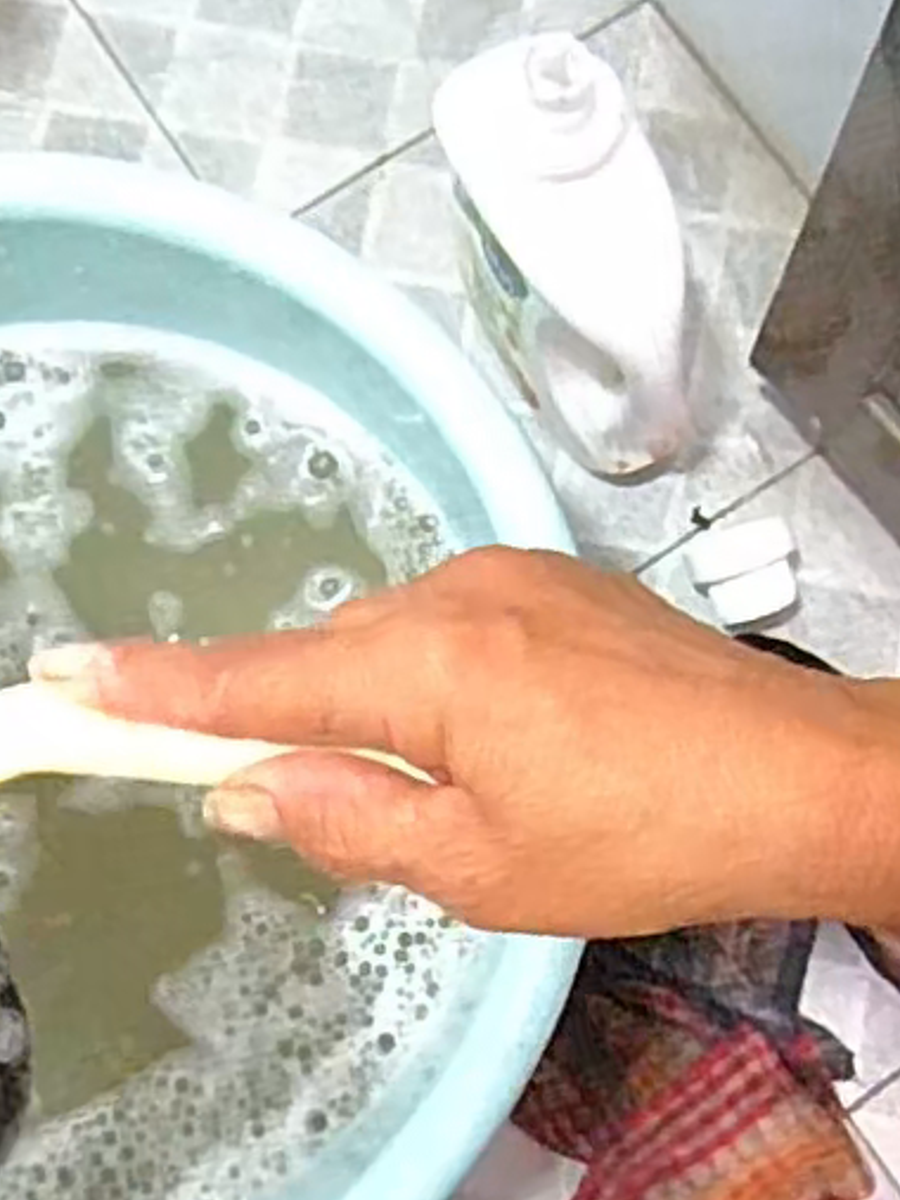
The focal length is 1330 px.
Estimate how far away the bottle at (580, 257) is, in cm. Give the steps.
Endpoints: (526, 35), (625, 479)
True size ≈ 22.9 cm
Size in pixels = √((625 − 526)² + (479 − 35)²) = 455 px
Distance from the camera = focal length × true size ÷ size in pixels = 1330 × 22.9 ÷ 455 = 66.9 cm
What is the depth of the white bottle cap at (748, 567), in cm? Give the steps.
Endpoints: (752, 519), (752, 632)
True size ≈ 6.4 cm
Size in pixels = 632 − 519 = 113 px
Distance from the camera = focal length × true size ÷ size in pixels = 1330 × 6.4 ÷ 113 = 75.3 cm
